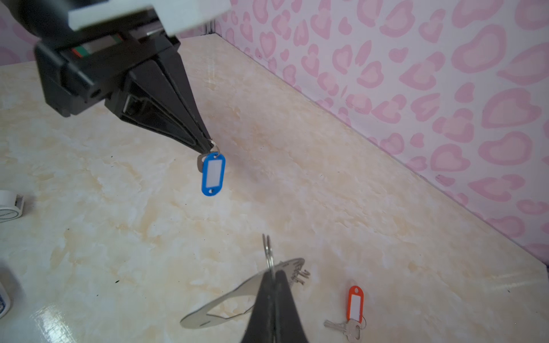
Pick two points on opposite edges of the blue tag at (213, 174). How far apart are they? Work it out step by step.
Actual size ≈ 2.1 cm
Edge pixels: (202, 173), (223, 175)
Size in pixels = √((223 − 202)² + (175 − 173)²) = 21 px
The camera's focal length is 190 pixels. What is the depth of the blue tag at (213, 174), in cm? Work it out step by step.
Distance from the camera = focal length × actual size / size in pixels = 190 × 2.1 / 21 = 19.0 cm
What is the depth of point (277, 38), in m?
0.62
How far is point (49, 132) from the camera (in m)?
0.35
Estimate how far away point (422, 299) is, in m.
0.31
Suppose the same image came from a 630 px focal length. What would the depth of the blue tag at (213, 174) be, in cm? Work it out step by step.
Distance from the camera = focal length × actual size / size in pixels = 630 × 2.1 / 21 = 63.0 cm
